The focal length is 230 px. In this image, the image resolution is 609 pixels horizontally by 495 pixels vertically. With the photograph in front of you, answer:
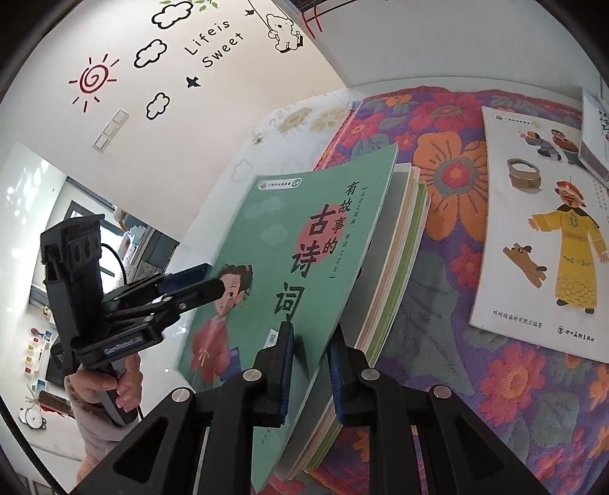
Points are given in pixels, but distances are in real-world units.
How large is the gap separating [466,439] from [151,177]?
4.843 ft

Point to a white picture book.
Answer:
(540, 227)

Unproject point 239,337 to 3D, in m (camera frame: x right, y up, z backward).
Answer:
(-0.051, -0.051, -0.164)

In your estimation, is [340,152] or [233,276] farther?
[340,152]

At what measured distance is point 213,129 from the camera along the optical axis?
1.17m

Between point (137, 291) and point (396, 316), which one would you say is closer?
point (396, 316)

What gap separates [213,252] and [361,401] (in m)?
0.35

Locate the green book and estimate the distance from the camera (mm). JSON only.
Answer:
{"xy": [289, 213], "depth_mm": 184}

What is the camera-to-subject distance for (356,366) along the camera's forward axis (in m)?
0.08

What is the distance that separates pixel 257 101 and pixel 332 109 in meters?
1.32

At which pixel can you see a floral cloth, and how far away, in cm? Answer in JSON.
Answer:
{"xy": [456, 152], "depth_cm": 16.2}

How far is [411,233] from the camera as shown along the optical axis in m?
0.15

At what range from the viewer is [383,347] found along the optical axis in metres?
0.14

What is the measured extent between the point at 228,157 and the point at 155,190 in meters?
0.51

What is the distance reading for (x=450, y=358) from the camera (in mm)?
115

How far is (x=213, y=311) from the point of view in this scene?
201 mm

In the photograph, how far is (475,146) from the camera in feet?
0.49

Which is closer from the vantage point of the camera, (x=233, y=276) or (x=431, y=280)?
(x=431, y=280)

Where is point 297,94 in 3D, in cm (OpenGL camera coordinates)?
(-7.5, 137.0, -145.7)

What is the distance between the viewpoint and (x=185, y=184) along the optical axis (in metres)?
1.19
